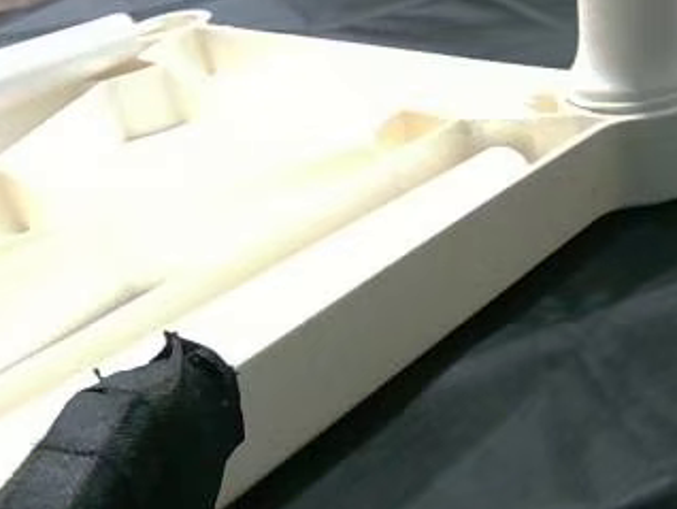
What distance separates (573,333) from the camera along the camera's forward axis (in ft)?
0.755

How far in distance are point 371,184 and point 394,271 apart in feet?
0.224

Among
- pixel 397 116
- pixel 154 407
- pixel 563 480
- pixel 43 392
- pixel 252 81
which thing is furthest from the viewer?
pixel 252 81

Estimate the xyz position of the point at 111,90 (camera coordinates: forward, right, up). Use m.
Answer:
(0.440, -0.109, 0.080)

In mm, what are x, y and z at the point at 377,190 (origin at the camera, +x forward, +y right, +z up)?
(278, 13, 20)

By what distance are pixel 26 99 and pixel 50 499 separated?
0.399 meters

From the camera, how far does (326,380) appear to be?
0.211 m

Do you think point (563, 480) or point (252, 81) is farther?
point (252, 81)

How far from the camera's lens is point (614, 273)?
0.825 feet

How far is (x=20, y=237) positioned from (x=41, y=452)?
0.765 feet

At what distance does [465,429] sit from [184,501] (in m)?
0.133

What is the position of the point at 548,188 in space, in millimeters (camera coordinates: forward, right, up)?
(249, 62, 19)

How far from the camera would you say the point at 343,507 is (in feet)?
0.648

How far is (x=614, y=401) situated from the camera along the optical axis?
20.4 cm

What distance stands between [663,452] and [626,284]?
71mm

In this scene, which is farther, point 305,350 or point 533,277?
point 533,277

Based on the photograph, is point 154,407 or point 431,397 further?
point 431,397

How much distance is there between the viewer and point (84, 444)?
0.253 feet

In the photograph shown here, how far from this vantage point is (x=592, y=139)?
0.843 feet

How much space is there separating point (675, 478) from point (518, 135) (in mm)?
137

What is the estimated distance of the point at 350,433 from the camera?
21.9 cm

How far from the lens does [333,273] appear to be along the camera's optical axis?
236mm

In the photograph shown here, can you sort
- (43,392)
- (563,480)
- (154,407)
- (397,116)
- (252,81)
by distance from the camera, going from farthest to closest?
(252,81) > (397,116) > (43,392) > (563,480) > (154,407)
